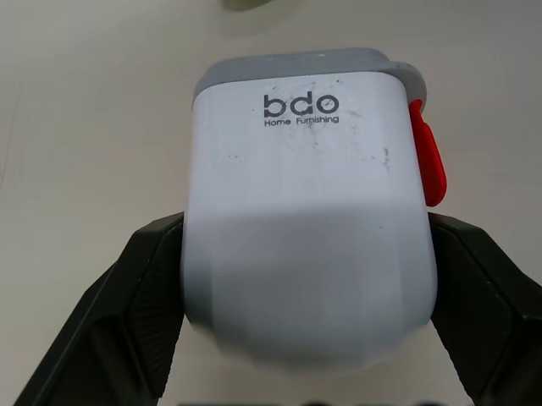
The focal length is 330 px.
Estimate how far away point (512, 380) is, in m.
0.060
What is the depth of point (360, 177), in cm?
7.7
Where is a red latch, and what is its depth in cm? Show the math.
Position in the image: (427, 164)
Edge pixels: (420, 100), (438, 203)
Size in pixels = √((438 - 420)² + (203 - 100)²) = 105 px
Real size ≈ 3.1 cm
Depth = focal length · real size / size in pixels = 330 · 3.1 / 105 = 9.7 cm
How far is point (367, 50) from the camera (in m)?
0.094
